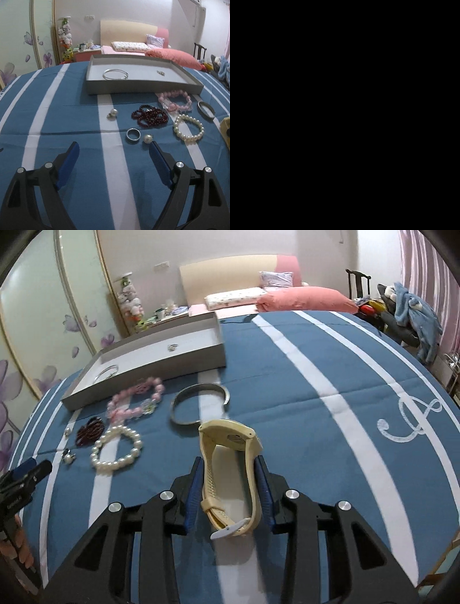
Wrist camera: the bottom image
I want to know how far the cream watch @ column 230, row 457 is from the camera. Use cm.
15cm
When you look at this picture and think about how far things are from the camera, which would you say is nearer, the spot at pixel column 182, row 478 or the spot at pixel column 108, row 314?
the spot at pixel column 182, row 478
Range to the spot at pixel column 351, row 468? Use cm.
12cm
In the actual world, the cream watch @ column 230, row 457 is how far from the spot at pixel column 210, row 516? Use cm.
6cm
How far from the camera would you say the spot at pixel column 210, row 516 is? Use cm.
10cm
